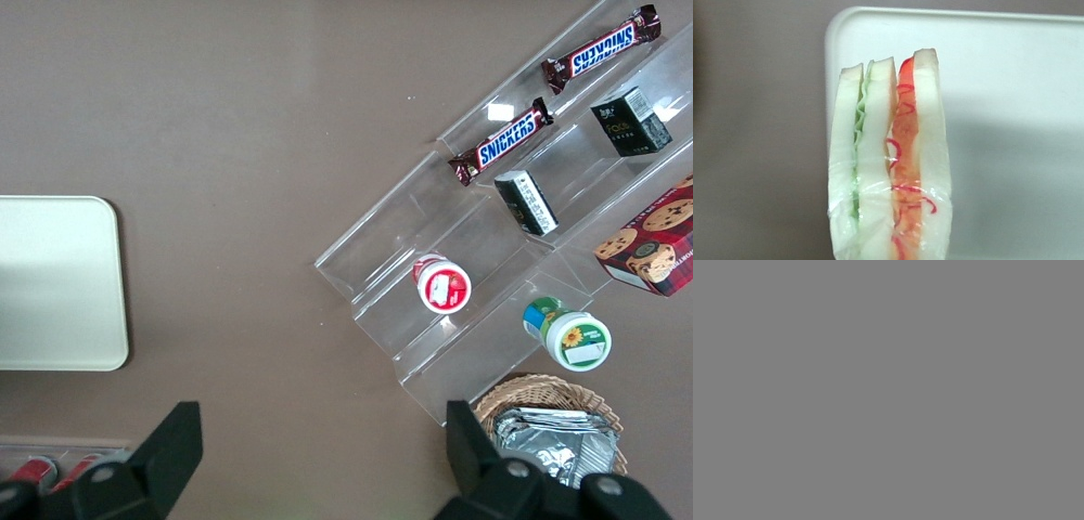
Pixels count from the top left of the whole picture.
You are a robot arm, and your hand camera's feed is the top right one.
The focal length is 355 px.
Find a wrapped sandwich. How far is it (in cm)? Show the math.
Location: (890, 201)
Endpoints: (828, 209), (951, 204)
Size in the image = √((951 − 828)² + (209 − 204)²) = 123 px
Physical size ≈ 4.5 cm
Distance from the camera = focal length × physical size ÷ size in the image = 355 × 4.5 ÷ 123 = 13.0 cm
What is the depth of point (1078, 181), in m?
0.36
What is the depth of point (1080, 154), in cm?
35.7
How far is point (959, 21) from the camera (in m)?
0.33
